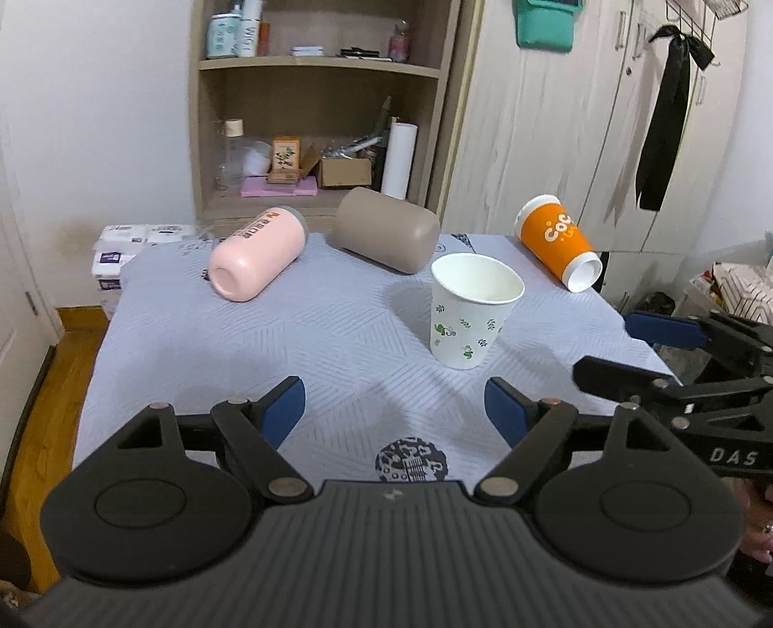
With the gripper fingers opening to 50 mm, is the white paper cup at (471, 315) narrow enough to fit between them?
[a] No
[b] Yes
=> a
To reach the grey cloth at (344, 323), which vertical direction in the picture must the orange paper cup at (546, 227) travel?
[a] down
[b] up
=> a
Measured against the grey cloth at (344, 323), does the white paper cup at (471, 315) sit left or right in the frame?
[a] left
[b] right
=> b
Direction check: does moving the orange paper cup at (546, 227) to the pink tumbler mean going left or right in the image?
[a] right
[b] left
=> b
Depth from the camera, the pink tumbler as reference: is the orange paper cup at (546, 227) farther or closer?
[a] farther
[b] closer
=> a
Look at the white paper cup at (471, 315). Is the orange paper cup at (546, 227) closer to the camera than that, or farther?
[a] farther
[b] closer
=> a
